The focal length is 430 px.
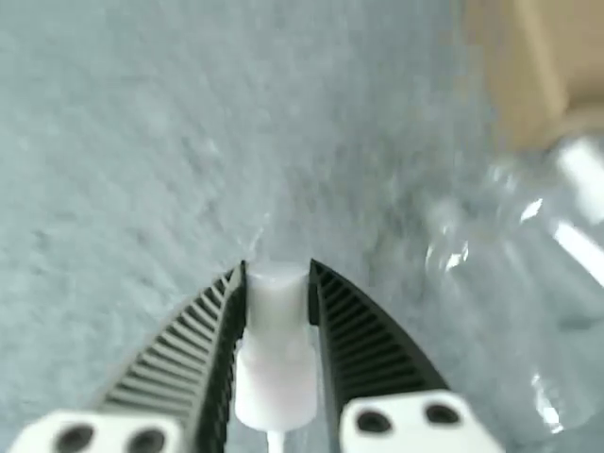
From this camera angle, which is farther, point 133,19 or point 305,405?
point 133,19

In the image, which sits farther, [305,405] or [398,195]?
[398,195]

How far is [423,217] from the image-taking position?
8.50 inches

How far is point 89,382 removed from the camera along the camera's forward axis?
232 millimetres

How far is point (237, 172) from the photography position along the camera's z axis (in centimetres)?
23.1

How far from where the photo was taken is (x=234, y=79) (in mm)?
236

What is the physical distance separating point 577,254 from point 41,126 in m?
0.30

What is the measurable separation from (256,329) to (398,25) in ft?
0.59

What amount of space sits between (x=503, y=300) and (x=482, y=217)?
1.64 inches

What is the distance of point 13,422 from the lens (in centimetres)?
23.6

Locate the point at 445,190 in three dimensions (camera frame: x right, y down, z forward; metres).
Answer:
(0.074, -0.020, 0.215)

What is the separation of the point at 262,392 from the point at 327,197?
0.378 ft

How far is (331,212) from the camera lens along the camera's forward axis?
0.22 m

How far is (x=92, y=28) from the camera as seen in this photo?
25.1 centimetres

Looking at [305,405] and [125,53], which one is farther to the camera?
[125,53]

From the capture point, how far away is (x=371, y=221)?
0.22 m

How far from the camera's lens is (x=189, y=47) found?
0.791ft

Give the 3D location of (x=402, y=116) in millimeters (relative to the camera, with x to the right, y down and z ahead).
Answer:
(53, -59, 221)

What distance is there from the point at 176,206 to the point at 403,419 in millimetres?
188

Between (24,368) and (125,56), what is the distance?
0.18m

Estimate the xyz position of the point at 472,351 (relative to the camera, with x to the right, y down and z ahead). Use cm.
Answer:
(8.4, 5.9, 20.8)
